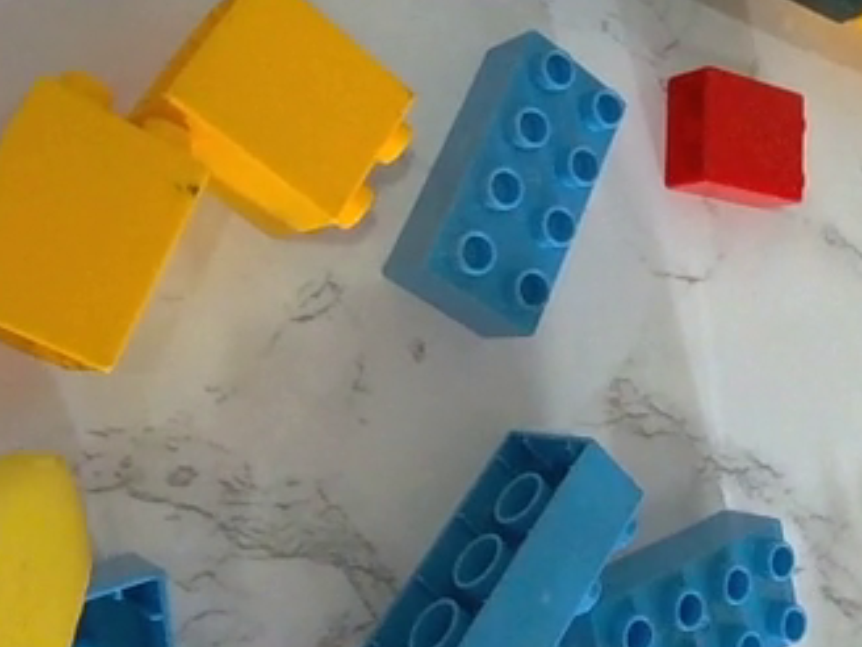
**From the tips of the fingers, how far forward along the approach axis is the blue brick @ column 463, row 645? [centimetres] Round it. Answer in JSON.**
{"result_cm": 6}

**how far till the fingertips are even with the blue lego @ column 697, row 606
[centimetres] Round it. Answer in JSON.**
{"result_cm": 9}

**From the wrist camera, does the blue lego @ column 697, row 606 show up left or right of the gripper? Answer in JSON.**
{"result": "right"}

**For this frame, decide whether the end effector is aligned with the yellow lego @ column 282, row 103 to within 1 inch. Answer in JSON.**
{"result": false}

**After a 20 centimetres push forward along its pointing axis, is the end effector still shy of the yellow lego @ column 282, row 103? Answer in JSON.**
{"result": false}

